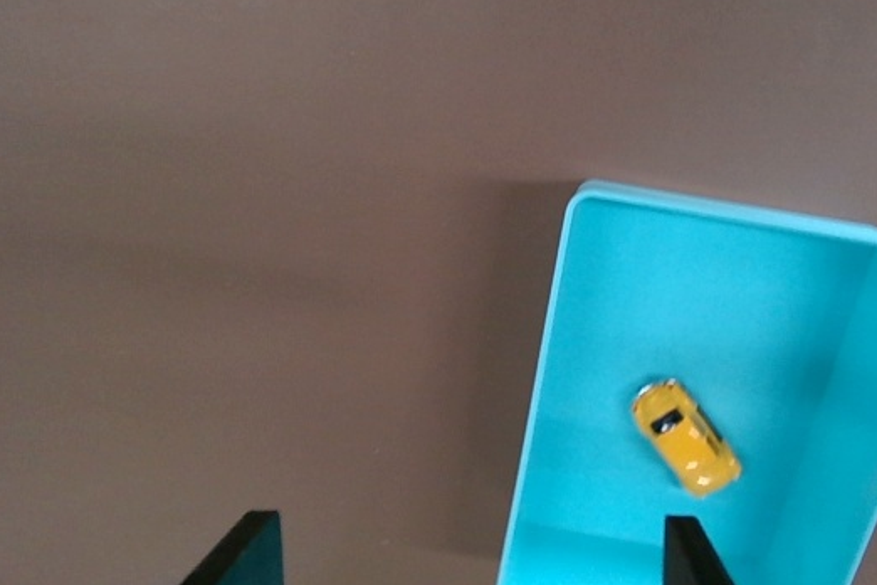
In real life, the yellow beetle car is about ten centimetres long.
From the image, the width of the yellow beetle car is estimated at five centimetres.
